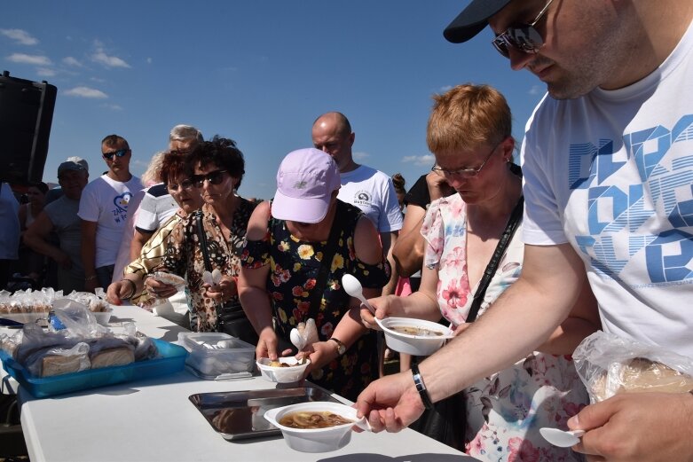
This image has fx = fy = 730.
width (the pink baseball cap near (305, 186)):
0.16 m
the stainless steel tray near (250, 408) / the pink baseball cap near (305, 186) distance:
0.66 m
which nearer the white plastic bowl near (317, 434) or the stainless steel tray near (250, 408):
the white plastic bowl
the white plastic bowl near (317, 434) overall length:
0.19 m
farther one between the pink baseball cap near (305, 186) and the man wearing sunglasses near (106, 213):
the man wearing sunglasses
